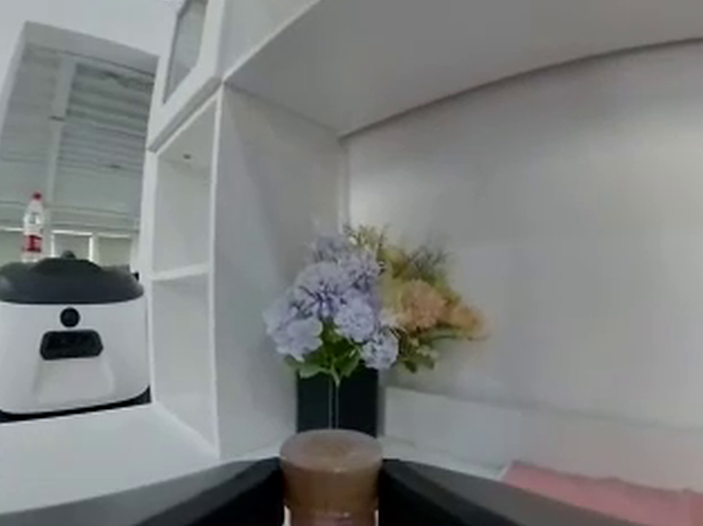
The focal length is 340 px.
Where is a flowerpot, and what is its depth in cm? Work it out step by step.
Pixel: (354, 401)
Opposite edges: (298, 402), (379, 402)
Apparent size = 379 - 298 = 81 px
Real size ≈ 14.6 cm
Depth = focal length · real size / apparent size = 340 · 14.6 / 81 = 61.3 cm
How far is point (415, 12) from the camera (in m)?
0.344
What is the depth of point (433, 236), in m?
0.591
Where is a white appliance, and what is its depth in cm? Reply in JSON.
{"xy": [61, 327], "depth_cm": 89.0}
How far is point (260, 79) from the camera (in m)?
0.480
